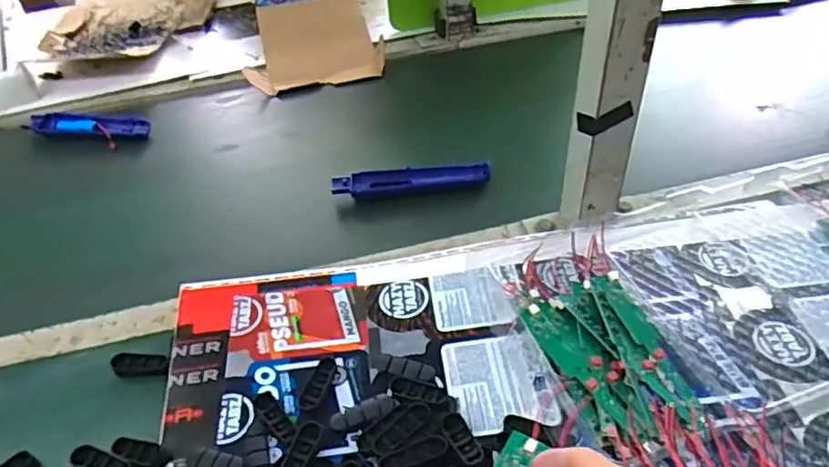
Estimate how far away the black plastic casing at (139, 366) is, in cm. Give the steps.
Edges: (110, 365), (168, 365)
True span ≈ 4.8 cm
Span in the image = 168 − 110 = 58 px
Focal length ≈ 600 px
Depth = focal length × true span / span in the image = 600 × 4.8 / 58 = 49.7 cm
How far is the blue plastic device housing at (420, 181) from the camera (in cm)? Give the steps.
Edges: (330, 189), (491, 172)
True span ≈ 18.0 cm
Span in the image = √((491 − 330)² + (189 − 172)²) = 162 px
Depth = focal length × true span / span in the image = 600 × 18.0 / 162 = 66.7 cm
